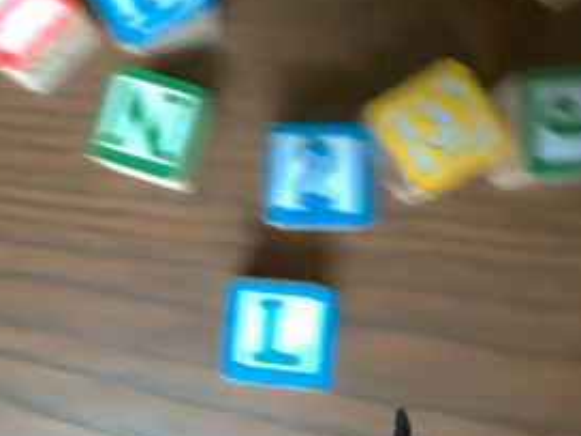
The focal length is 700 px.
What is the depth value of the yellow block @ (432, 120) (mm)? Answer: I'd say 200 millimetres.
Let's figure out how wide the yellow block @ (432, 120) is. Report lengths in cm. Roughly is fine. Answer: 3 centimetres
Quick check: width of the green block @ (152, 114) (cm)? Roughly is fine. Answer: Maybe 3 centimetres.
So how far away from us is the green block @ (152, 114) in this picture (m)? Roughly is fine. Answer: Close to 0.21 metres.
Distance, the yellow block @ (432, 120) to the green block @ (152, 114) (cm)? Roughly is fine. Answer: approx 8 centimetres
